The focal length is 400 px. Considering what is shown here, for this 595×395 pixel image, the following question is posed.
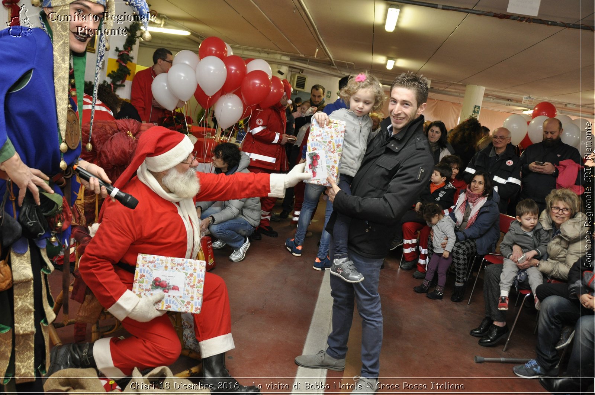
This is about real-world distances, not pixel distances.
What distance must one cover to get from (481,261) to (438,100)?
15204 millimetres

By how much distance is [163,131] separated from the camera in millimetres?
2244

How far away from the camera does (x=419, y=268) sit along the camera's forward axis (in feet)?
16.4

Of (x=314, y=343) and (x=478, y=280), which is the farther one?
(x=478, y=280)

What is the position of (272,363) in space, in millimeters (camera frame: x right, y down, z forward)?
(-167, 1109, 2691)

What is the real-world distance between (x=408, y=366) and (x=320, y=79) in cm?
1587

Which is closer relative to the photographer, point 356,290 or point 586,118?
point 356,290

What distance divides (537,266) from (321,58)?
11.9m

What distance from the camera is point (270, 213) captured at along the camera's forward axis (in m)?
5.72

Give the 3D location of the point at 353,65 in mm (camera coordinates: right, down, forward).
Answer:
(1983, -4659, 14227)

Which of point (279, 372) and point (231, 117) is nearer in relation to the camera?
point (279, 372)

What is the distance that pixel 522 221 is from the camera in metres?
3.88

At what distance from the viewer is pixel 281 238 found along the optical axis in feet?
18.3

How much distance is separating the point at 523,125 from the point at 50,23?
6.73m

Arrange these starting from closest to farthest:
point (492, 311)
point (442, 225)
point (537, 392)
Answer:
point (537, 392)
point (492, 311)
point (442, 225)

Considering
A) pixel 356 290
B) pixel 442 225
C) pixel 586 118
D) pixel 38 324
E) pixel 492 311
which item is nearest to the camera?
pixel 38 324

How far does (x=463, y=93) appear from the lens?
50.4 ft

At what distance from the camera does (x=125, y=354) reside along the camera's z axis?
2229 mm

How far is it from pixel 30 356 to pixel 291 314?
2037mm

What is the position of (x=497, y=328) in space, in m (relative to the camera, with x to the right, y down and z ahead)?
(1.77, 1.16, 3.58)

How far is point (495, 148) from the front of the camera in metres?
5.20

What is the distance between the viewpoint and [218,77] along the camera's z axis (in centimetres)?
448

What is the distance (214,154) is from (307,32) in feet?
22.4
